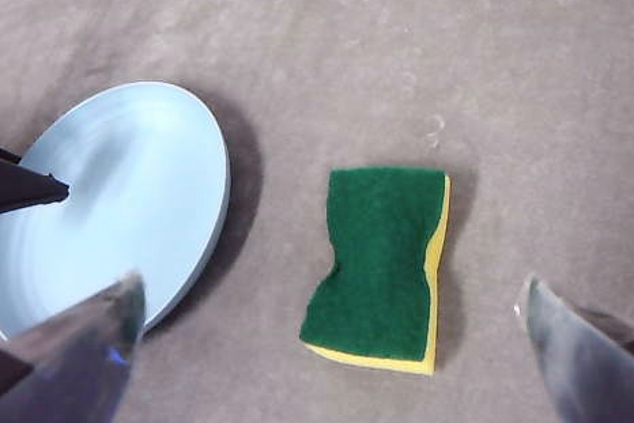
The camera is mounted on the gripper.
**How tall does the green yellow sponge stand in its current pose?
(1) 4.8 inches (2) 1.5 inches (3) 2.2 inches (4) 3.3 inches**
2

